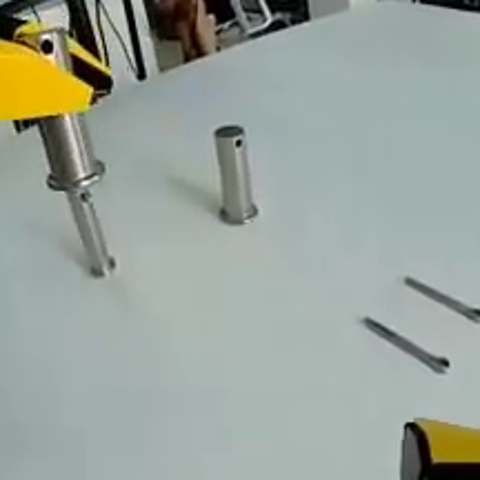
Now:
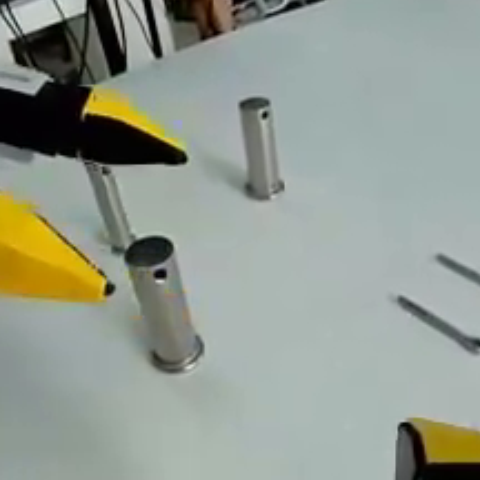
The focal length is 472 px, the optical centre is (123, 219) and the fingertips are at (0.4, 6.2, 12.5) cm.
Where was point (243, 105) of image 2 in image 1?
[218, 133]
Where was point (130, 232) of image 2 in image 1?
[107, 255]
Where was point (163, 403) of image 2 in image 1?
[146, 416]
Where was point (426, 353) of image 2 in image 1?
[393, 374]
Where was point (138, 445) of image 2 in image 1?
[124, 455]
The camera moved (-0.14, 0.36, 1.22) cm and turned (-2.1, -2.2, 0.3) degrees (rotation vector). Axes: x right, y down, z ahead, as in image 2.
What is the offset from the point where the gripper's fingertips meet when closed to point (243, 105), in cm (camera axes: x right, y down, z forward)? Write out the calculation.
In image 1: (218, 133)
Lens distortion: small
With the camera's turn undone = (218, 133) rotated by (2.1, 2.2, -0.3) degrees = (237, 114)
Disparity in y = 114 − 105 = 9 px, too small to triangulate
Depth by eye ≈ 27.2 cm
Right of the camera ≈ 7.2 cm
Down from the camera ≈ -6.9 cm
From the fingertips = (right, down, depth) − fingertips = (7.2, -6.9, 27.2) − (0.4, 6.2, 12.5) = (6.8, -13.1, 14.7) cm
Between the fingers? no
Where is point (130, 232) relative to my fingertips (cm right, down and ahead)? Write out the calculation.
In image 1: (107, 255)
Lens distortion: small
With the camera's turn undone = (107, 255) rotated by (2.1, 2.2, -0.3) degrees = (125, 238)
Disparity in y = 238 − 232 = 6 px, too small to triangulate
Depth by eye ≈ 28.8 cm
Right of the camera = (x − centre x) × depth ÷ focal length = (130 − 123) × 28.8 ÷ 472 = 0.4 cm
Down from the camera = (y − centre y) × depth ÷ focal length = (232 − 219) × 28.8 ÷ 472 = 0.8 cm
From the fingertips = (right, down, depth) − fingertips = (0.4, 0.8, 28.8) − (0.4, 6.2, 12.5) = (0.0, -5.4, 16.3) cm
Between the fingers? no
